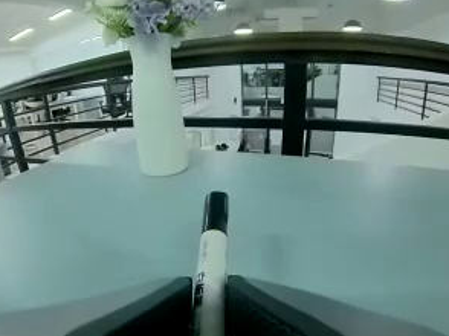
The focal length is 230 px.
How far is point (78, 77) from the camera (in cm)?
77.5
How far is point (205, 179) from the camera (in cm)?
39.1
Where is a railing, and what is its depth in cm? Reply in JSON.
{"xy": [423, 98], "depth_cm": 364.5}
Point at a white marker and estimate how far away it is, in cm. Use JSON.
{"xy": [206, 297], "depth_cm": 10.7}
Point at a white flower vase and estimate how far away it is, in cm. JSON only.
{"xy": [156, 106], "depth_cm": 38.1}
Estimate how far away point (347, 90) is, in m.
5.49
